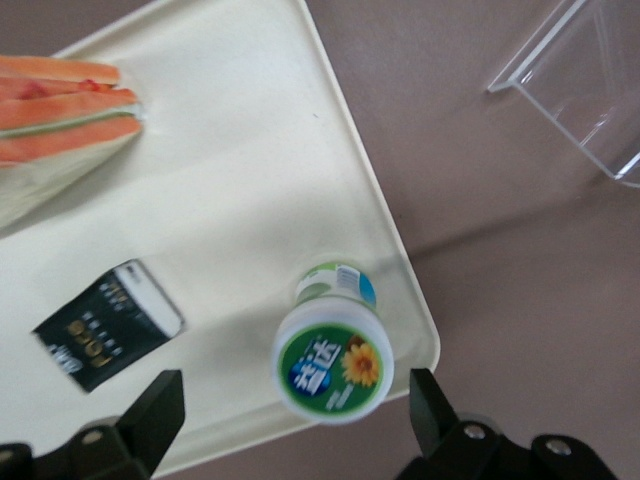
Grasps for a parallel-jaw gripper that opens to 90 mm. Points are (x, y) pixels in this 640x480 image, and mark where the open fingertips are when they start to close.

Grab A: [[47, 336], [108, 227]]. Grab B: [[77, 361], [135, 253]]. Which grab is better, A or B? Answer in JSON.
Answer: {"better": "B", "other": "slips"}

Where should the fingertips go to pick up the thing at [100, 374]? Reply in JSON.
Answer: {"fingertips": [[78, 275], [155, 363]]}

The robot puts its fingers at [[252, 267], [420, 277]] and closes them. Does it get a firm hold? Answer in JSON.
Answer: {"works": false, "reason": "slips"}

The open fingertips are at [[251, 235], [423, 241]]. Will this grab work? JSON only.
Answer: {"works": false, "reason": "misses"}

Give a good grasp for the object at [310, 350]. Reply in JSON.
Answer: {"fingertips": [[259, 333], [408, 341]]}

